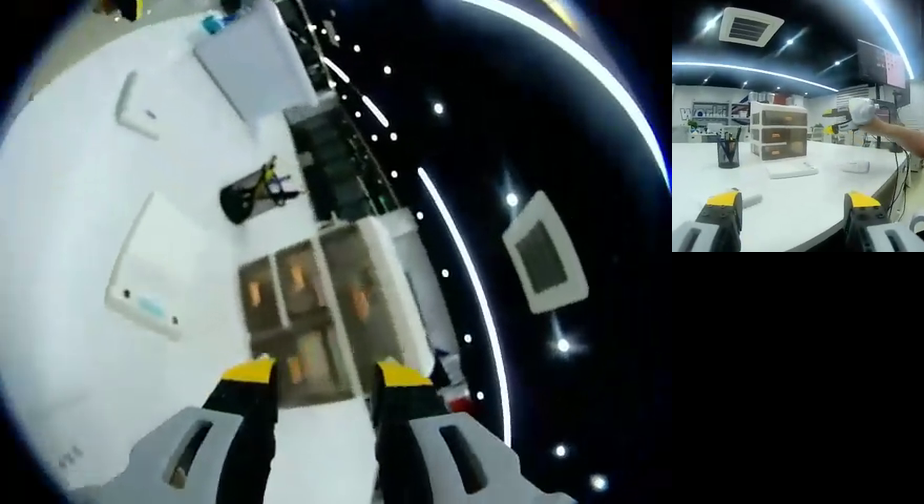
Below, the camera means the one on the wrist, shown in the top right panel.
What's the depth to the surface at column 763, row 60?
Close to 3.42 m.
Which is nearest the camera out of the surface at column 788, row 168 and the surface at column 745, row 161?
The closer one is the surface at column 788, row 168.
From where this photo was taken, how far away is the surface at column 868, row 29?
It's 1.98 m away.
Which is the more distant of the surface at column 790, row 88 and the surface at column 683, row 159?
The surface at column 790, row 88 is further.
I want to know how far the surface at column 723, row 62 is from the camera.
The surface at column 723, row 62 sits about 3.19 m away.
